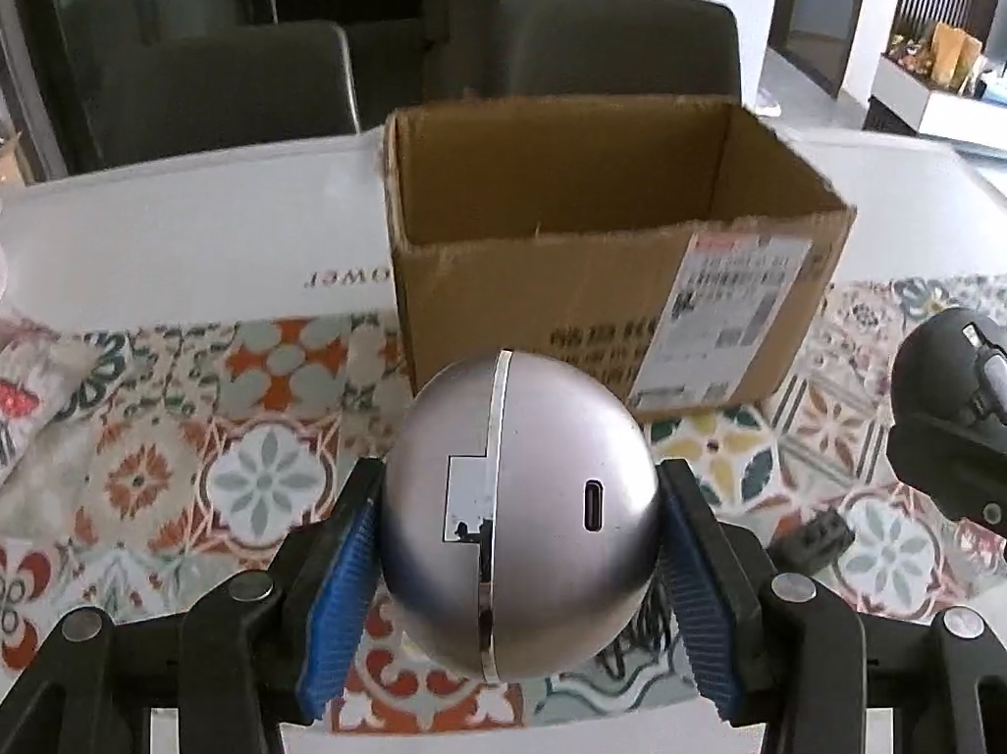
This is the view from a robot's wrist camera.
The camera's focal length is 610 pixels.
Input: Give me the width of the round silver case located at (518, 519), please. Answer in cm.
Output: Approximately 5.0 centimeters.
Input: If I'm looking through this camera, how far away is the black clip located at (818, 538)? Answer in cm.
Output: Approximately 26.6 centimeters.
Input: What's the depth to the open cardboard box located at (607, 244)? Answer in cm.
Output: Approximately 25.2 centimeters.
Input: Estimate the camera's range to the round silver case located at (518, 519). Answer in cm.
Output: Approximately 9.4 centimeters.
